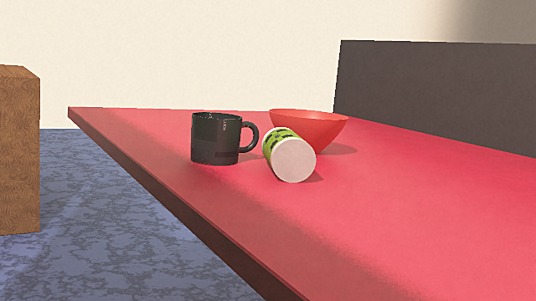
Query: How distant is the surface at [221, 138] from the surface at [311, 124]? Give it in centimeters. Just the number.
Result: 18.8
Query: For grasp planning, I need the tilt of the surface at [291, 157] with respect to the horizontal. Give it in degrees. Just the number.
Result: 90
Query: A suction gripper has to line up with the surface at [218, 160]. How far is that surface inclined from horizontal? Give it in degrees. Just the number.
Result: 88
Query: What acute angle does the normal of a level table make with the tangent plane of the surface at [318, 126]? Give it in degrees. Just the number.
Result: 23
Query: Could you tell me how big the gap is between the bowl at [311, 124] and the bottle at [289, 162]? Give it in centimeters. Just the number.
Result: 3.9
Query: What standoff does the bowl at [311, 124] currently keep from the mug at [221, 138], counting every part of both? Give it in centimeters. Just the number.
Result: 8.1
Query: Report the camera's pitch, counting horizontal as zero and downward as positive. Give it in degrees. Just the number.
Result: 11
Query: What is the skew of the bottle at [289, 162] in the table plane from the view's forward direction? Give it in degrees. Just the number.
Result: 9
